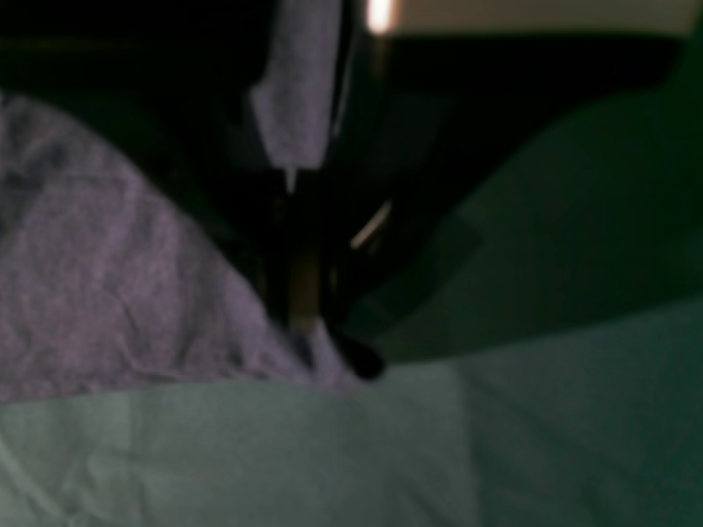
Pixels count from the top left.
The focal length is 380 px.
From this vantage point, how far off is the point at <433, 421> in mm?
126
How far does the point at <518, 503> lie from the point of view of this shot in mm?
119
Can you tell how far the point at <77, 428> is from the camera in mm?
166
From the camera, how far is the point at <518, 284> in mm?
124
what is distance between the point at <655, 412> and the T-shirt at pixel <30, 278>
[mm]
254
